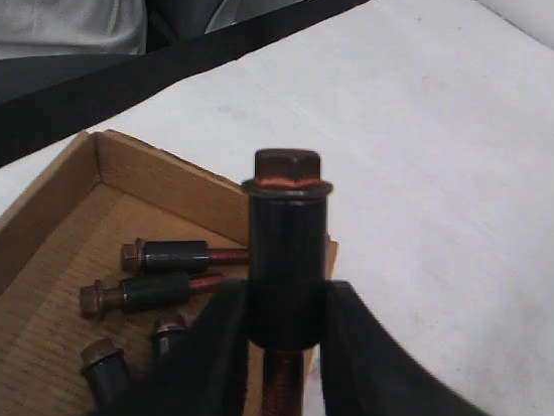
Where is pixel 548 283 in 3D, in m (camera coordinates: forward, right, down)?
(0.357, 0.191, 0.053)

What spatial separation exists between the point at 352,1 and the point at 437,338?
1.208 ft

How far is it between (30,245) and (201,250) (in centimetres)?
8.4

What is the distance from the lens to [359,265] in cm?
31.9

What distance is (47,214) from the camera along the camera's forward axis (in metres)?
0.253

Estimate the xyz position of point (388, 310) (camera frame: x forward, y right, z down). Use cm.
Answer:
(30.5, 6.7, 6.2)

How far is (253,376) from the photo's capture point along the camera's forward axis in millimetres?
257

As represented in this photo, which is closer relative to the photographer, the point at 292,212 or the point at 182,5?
the point at 292,212

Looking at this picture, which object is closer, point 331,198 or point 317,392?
point 317,392

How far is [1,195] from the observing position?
0.909ft

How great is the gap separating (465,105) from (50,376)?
399mm

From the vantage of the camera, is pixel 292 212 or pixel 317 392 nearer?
pixel 292 212

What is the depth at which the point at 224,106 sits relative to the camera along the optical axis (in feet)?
1.206

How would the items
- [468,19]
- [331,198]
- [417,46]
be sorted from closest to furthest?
[331,198]
[417,46]
[468,19]

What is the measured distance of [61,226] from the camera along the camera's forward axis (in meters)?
0.271

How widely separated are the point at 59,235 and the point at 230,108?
0.512ft

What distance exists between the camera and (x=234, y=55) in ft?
1.342

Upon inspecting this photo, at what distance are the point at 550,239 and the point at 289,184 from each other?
0.347 m

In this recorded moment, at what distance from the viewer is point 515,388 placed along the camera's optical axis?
299mm

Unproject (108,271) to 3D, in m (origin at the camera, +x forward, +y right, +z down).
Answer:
(0.266, -0.089, 0.033)

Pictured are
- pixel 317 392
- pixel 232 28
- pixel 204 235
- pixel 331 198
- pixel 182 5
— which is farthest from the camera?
pixel 182 5

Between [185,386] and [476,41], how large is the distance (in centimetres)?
56.2

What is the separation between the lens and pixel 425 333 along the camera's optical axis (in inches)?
11.95
